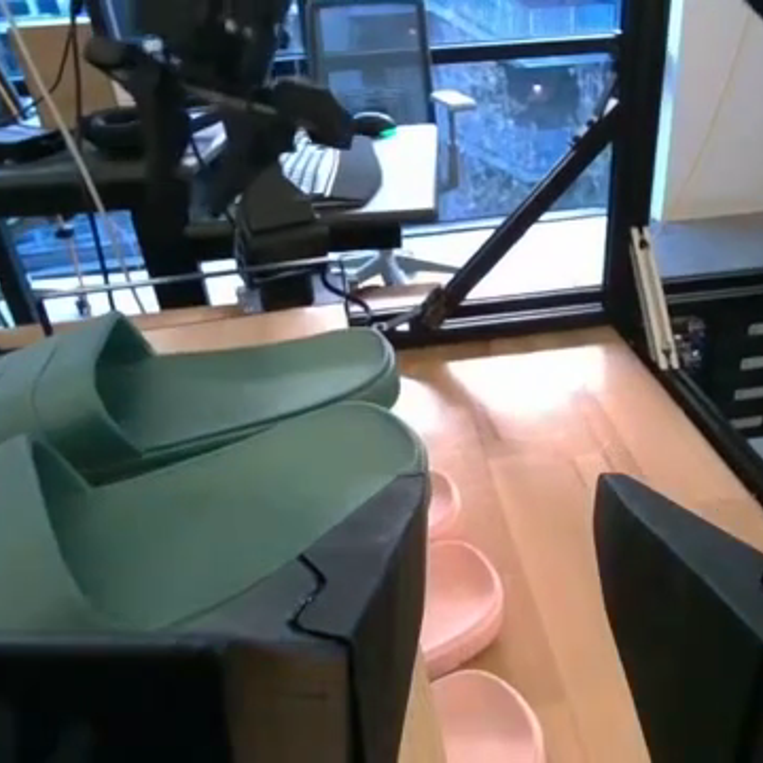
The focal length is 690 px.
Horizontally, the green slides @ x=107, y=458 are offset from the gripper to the left.
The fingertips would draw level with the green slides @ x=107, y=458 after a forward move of seventeen centimetres.
